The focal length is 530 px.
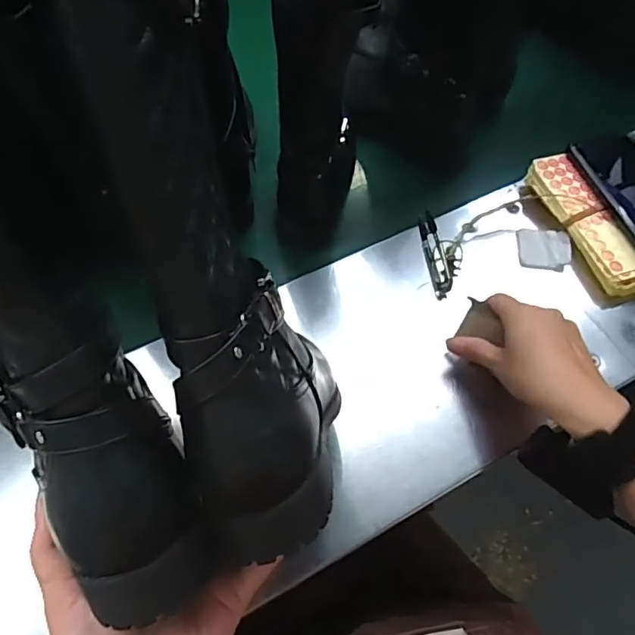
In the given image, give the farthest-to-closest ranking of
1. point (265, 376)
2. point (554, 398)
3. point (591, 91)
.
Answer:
point (591, 91), point (554, 398), point (265, 376)

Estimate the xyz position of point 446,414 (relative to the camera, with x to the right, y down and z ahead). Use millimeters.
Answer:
(109, 82, 451)

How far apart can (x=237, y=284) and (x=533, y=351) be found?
0.782 feet

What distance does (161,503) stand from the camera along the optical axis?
244 millimetres

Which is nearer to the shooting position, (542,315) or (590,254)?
(542,315)

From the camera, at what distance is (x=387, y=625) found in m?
0.451

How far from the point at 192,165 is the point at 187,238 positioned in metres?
0.037

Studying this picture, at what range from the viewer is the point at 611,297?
0.523 m

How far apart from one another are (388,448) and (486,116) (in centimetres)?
43.5

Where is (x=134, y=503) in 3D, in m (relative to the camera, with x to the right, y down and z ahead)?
(-0.082, 0.084, 0.240)

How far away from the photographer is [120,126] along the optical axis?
20.2cm

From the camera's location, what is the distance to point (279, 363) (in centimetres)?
28.9

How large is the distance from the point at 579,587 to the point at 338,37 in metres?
1.110

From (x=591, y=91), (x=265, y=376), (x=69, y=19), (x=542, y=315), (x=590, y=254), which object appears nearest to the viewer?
(x=69, y=19)

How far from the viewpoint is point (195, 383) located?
23.9 centimetres

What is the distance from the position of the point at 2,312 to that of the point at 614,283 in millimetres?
509

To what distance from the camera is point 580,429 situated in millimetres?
355

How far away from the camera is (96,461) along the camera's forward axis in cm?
23.3

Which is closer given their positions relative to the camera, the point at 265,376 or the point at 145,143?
the point at 145,143

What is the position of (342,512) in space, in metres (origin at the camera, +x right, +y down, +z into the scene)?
(0.019, 0.152, 0.415)

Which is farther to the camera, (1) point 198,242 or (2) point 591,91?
(2) point 591,91

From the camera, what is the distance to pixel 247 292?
279 millimetres
